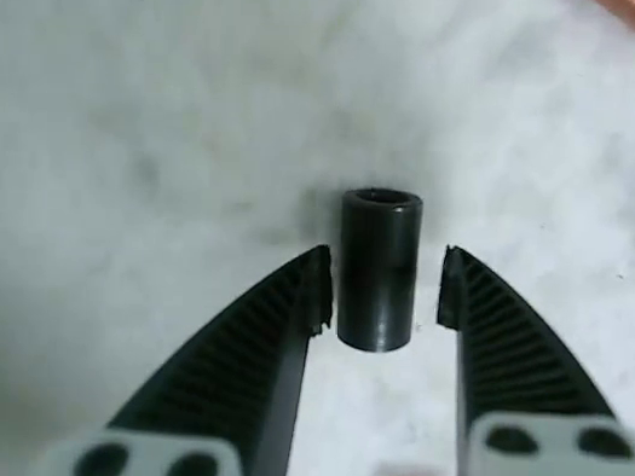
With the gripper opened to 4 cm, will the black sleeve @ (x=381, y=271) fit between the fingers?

yes

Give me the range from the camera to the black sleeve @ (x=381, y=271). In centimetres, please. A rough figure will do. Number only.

11

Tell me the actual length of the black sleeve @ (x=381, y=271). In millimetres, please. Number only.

36

